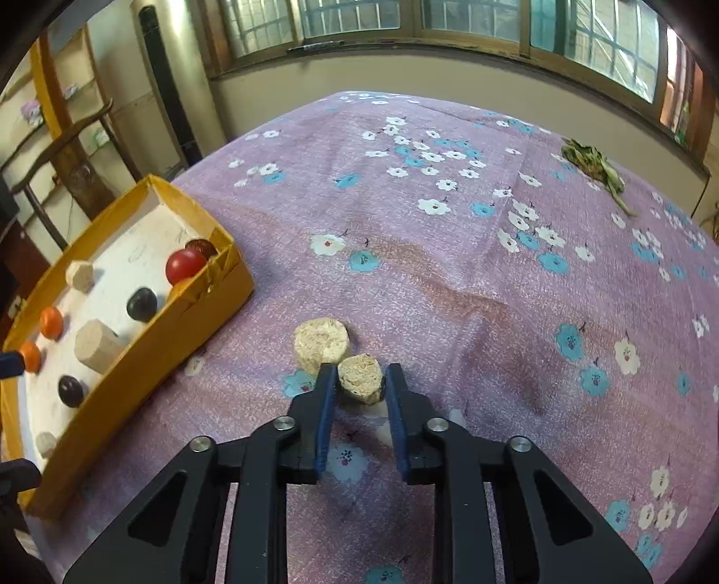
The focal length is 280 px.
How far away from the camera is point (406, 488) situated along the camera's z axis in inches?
3.82

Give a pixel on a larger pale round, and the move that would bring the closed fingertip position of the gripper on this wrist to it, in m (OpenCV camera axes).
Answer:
(321,342), offset (-0.018, -0.016, 0.001)

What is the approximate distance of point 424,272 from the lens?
16.4 cm

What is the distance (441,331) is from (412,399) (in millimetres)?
56

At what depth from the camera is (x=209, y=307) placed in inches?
5.64

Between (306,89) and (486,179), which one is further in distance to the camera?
(306,89)

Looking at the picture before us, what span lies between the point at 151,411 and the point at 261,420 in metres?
0.08

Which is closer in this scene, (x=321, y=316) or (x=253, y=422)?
(x=253, y=422)

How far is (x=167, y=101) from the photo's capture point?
3.371 ft

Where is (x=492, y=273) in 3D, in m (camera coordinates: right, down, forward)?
(0.084, -0.016, 0.158)

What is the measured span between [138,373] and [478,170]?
32.6cm

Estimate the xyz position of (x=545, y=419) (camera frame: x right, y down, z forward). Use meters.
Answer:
(0.093, 0.059, 0.104)

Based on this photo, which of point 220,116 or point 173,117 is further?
point 220,116

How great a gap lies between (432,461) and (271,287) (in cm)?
14.2

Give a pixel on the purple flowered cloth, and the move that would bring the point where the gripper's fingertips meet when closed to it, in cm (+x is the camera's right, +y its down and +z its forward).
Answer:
[450,279], offset (5.4, -4.9, 2.8)

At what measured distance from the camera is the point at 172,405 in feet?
0.42

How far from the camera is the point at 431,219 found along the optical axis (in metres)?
0.20

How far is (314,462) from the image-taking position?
0.07 meters

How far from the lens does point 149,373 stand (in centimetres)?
12.2

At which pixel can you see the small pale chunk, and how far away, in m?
(360,379), 0.116 m
